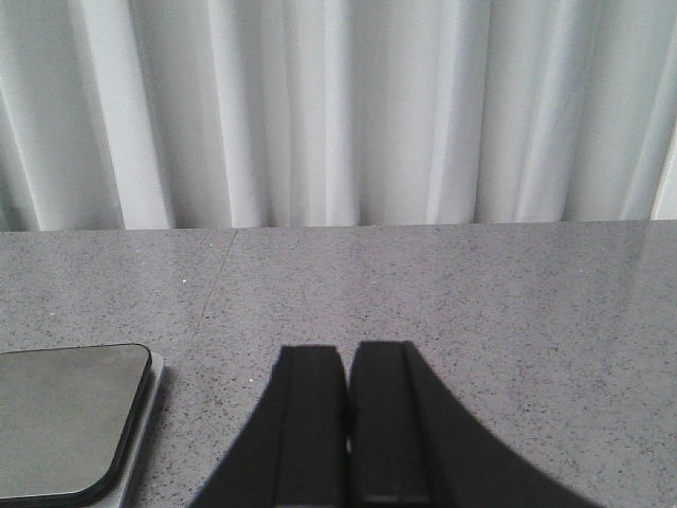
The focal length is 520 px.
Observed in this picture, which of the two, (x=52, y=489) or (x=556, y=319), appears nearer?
(x=52, y=489)

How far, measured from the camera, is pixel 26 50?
0.633 m

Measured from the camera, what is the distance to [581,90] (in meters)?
0.658

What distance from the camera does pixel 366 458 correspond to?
0.078 meters

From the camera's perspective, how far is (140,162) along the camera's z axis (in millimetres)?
687

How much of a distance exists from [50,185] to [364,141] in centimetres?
42.9

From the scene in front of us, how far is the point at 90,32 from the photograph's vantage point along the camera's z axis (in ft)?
2.022

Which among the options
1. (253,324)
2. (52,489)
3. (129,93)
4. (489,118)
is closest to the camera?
(52,489)

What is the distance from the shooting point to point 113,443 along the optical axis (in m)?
0.345

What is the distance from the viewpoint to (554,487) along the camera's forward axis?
0.065 metres

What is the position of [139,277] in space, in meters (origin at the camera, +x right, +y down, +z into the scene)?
(-0.226, 0.042, 0.604)

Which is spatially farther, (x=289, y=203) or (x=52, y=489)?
(x=289, y=203)

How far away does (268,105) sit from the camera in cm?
67.5

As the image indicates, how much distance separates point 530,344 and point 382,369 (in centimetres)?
42.9

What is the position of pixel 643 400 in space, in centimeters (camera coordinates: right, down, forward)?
(24.7, 12.7, 42.1)

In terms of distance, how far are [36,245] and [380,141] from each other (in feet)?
1.539

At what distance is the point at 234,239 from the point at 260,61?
22.7cm

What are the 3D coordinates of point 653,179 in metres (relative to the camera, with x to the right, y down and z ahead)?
(0.430, -0.084, 0.710)

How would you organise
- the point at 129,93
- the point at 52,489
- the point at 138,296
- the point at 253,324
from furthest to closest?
1. the point at 129,93
2. the point at 138,296
3. the point at 253,324
4. the point at 52,489

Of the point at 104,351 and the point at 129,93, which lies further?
the point at 129,93

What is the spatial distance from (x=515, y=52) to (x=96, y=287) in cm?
56.9

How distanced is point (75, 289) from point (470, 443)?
23.41 inches

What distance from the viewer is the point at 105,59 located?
0.631 metres
